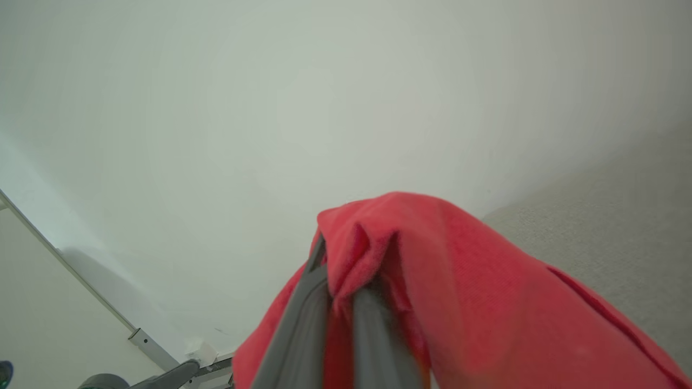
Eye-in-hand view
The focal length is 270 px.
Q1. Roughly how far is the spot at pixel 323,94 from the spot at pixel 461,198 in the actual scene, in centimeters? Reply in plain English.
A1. The spot at pixel 461,198 lies at a distance from the spot at pixel 323,94 of about 43.2 cm.

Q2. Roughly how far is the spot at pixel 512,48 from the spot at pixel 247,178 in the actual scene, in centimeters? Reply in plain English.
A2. The spot at pixel 247,178 lies at a distance from the spot at pixel 512,48 of about 69.7 cm.

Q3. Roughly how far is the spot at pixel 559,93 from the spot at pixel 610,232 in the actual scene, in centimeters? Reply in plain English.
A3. The spot at pixel 610,232 lies at a distance from the spot at pixel 559,93 of about 31.9 cm.

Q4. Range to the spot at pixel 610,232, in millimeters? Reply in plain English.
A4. Seen from the camera, the spot at pixel 610,232 lies at a depth of 533 mm.

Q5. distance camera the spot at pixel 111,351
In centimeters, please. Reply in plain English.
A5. Measured from the camera, the spot at pixel 111,351 is 77.5 cm away.

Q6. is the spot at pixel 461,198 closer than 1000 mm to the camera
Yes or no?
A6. Yes

